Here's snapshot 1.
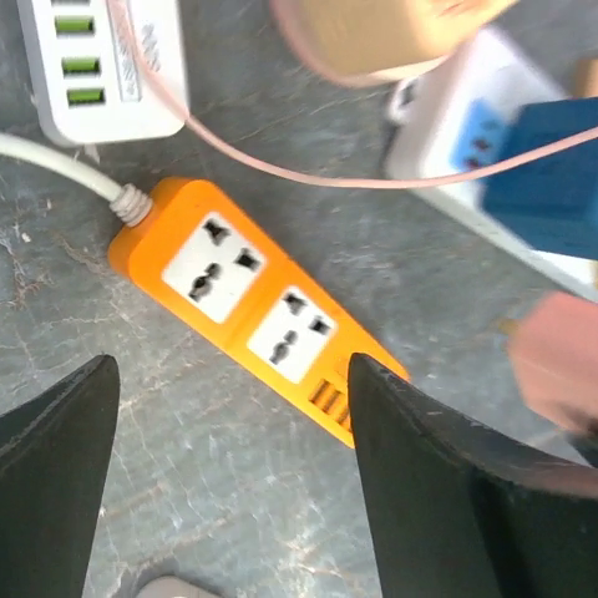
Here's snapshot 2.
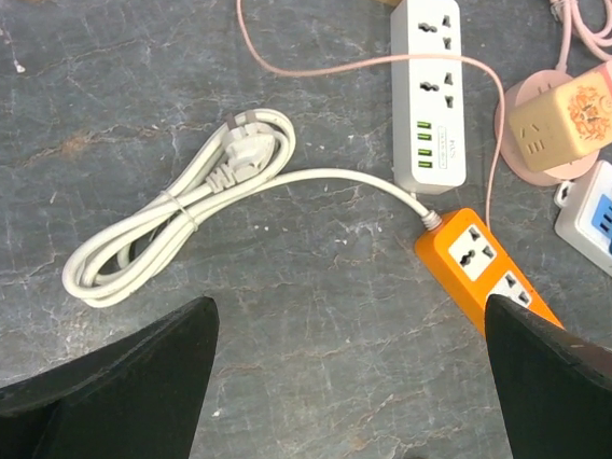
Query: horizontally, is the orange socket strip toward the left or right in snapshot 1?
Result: left
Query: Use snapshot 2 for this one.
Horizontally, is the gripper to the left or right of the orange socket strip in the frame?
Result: left
